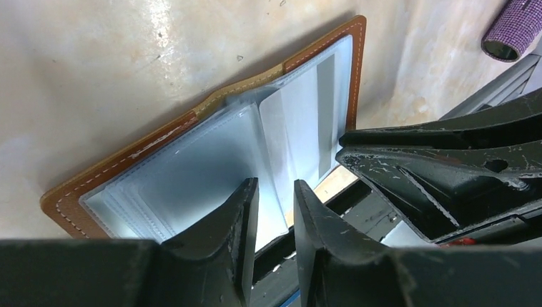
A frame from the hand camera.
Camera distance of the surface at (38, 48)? 3.2 in.
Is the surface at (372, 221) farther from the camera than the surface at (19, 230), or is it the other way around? the surface at (372, 221)
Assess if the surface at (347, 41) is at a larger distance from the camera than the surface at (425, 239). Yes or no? no
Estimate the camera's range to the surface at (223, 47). That's 4.6 in.
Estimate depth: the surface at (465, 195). About 6.8 in.
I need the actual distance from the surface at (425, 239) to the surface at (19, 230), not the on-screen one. Approximately 8.0 in.
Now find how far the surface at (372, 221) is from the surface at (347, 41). Estimated: 9.3 in.
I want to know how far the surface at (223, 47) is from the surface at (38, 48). Somewhere around 2.3 in.
